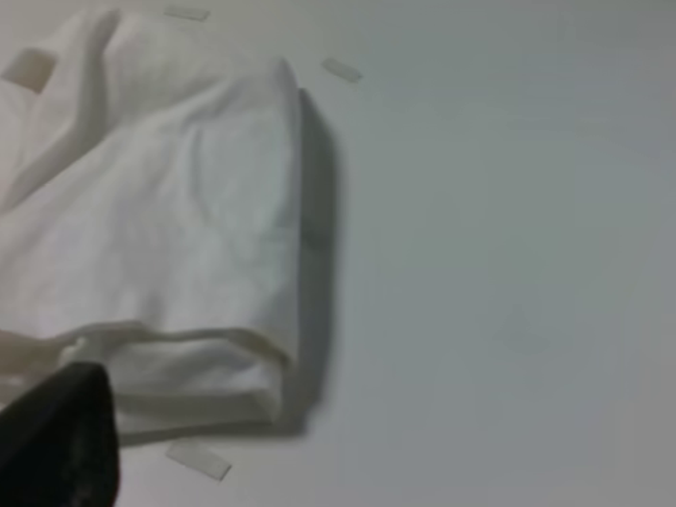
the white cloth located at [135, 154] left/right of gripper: Left.
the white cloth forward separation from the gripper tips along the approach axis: 29 centimeters.
